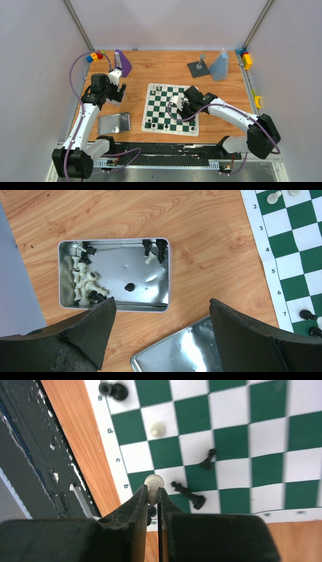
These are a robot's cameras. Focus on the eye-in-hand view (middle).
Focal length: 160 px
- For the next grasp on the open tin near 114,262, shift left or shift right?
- Left
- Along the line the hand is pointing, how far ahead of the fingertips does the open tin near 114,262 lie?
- Approx. 0.146 m
